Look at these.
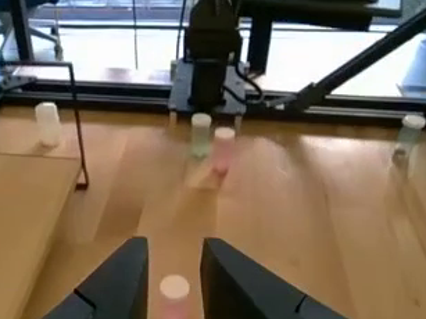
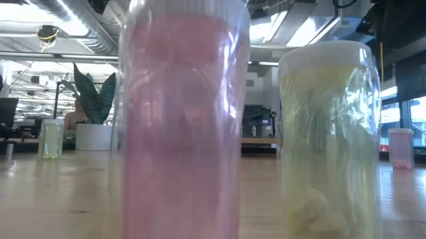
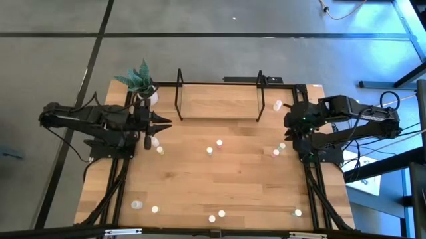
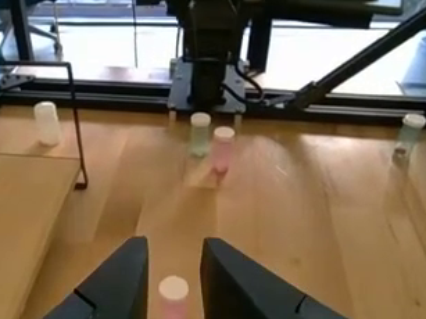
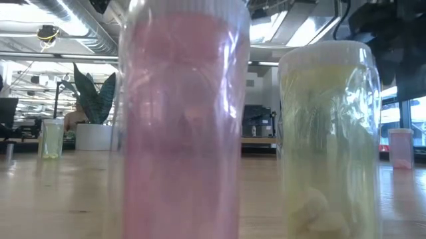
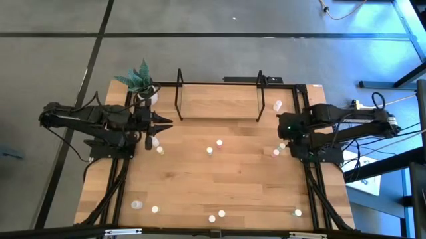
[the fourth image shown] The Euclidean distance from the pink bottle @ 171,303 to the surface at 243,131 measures 400 millimetres.
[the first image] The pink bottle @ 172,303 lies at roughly 396 millimetres from the camera.
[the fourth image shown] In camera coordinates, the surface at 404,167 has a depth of 690 millimetres.
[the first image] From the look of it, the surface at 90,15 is 3308 millimetres from the camera.
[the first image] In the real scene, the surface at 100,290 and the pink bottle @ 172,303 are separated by 341 millimetres, point to point.
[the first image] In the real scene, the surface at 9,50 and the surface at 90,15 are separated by 705 millimetres, point to point.
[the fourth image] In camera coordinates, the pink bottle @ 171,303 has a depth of 393 millimetres.
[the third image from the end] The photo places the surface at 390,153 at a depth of 718 millimetres.
